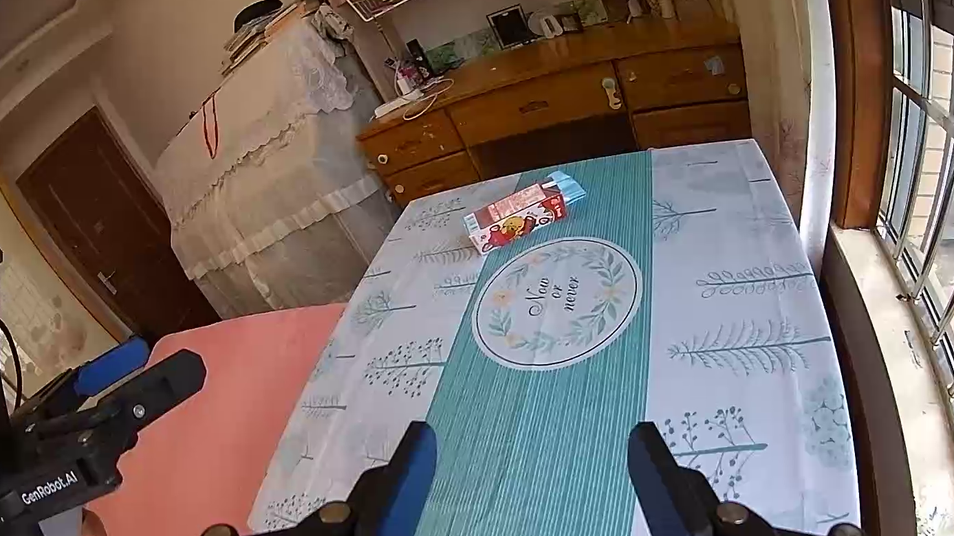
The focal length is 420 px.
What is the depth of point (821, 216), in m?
0.771
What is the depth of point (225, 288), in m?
1.788
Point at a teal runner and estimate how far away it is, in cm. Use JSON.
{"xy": [551, 431], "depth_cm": 37.5}
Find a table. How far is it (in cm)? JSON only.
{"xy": [758, 328], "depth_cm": 36.2}
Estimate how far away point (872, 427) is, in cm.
66.6
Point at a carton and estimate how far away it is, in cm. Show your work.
Location: (514, 221)
Edges: (515, 192), (533, 230)
Span in the image = √((533 - 515)² + (230 - 192)²) = 42 px
Actual span ≈ 5.8 cm
Depth = focal length × actual span / span in the image = 420 × 5.8 / 42 = 58.0 cm
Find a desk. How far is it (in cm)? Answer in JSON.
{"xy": [565, 101], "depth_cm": 101.1}
